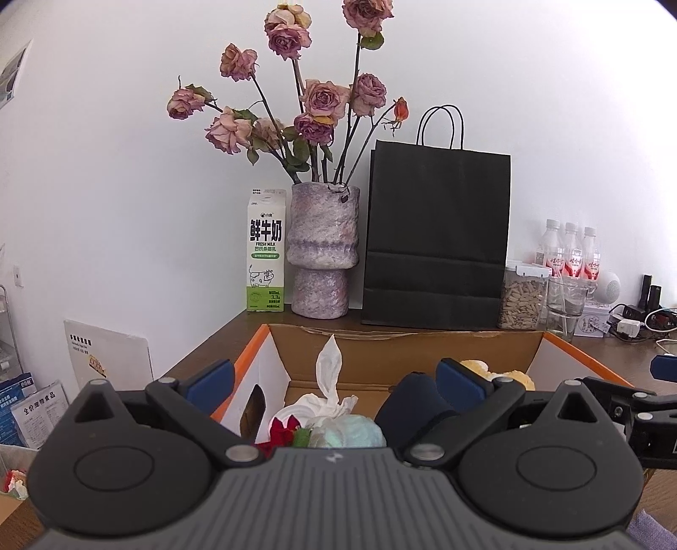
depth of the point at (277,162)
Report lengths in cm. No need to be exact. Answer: The distance from the camera to the point at (277,162) is 63 cm.
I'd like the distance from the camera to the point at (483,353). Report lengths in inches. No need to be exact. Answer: The estimated depth of the point at (483,353) from the camera is 13 in.
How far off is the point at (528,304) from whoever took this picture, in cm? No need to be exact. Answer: The estimated depth of the point at (528,304) from the camera is 53 cm.
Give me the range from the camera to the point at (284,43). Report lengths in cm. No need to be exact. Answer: The camera sees the point at (284,43) at a depth of 35 cm.
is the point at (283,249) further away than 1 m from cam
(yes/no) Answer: No.
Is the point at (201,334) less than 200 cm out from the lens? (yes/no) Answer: Yes.
